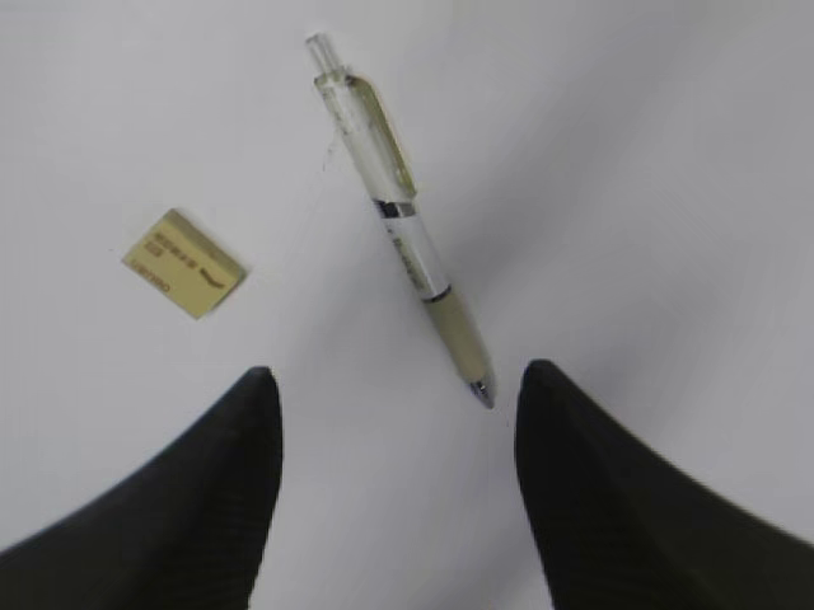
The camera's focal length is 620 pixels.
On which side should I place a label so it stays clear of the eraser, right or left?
right
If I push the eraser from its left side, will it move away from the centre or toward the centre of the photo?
toward the centre
